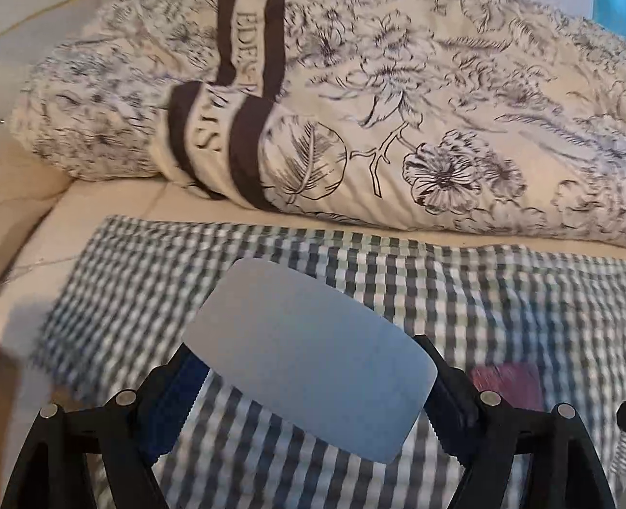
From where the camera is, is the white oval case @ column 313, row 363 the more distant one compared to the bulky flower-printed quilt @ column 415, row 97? No
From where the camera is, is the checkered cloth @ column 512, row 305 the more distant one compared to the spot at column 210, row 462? Yes
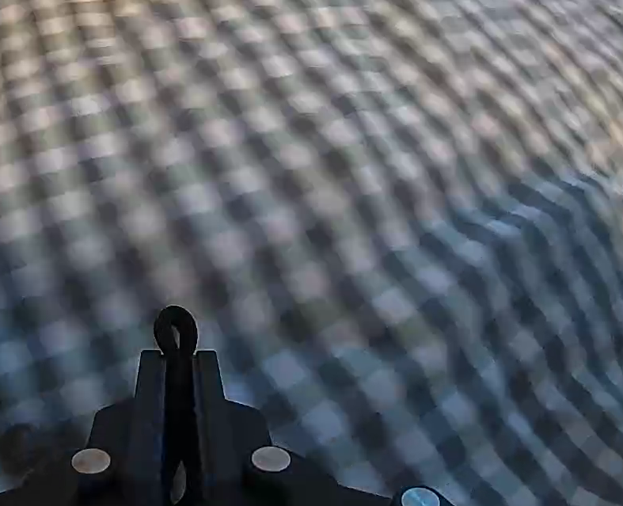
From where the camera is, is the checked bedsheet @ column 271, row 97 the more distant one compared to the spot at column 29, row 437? Yes
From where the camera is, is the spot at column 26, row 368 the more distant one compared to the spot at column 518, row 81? No
